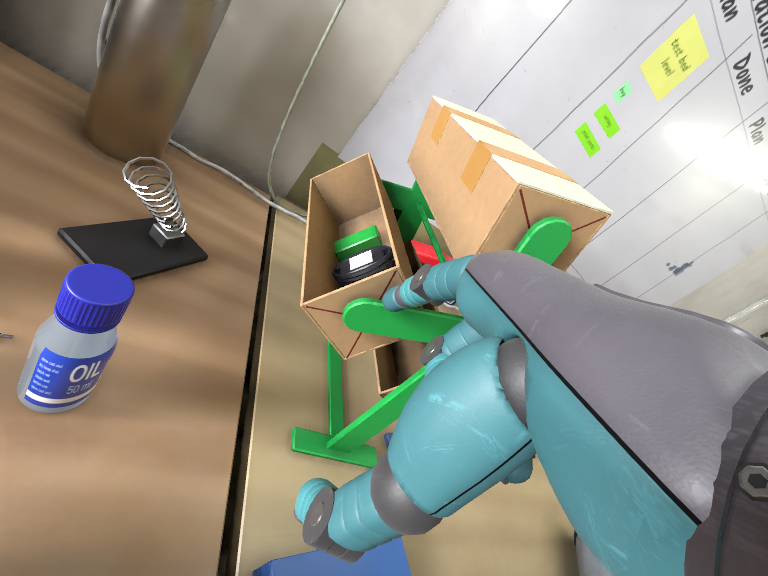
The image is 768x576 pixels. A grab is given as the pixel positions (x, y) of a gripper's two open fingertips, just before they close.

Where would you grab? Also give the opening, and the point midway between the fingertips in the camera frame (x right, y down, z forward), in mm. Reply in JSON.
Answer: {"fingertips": [[19, 308], [140, 334]], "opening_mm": 50, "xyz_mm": [-154, 18, 179]}

